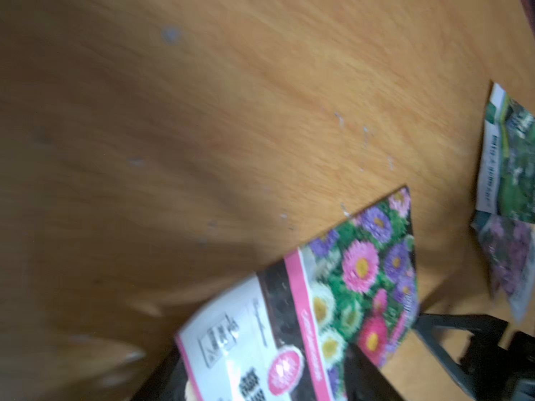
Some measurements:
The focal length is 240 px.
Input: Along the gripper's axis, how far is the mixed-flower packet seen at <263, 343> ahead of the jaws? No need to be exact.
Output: Close to 18mm.
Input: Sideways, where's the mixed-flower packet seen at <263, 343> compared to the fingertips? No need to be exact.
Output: Maybe 1mm right.
